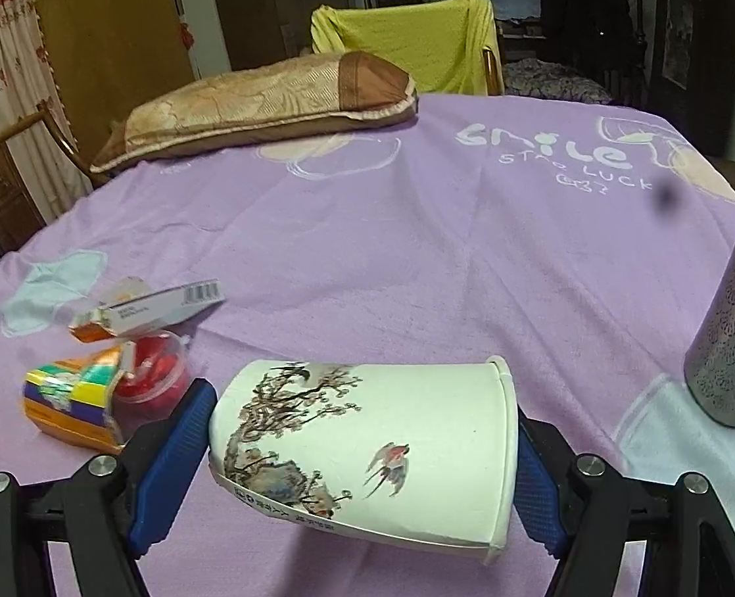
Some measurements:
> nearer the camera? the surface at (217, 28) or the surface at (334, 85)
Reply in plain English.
The surface at (334, 85) is closest.
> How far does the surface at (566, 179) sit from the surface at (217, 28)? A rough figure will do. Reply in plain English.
Just about 2.53 m.
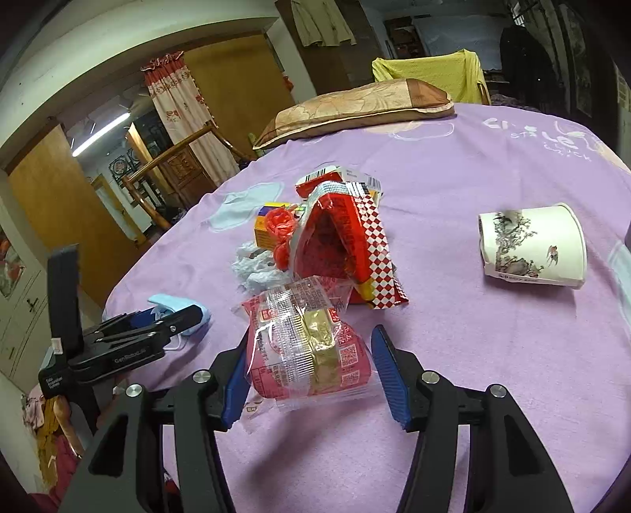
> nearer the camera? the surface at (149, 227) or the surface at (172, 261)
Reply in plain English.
The surface at (172, 261) is closest.
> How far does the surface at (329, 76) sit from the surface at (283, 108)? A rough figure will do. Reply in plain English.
Just about 0.60 m.
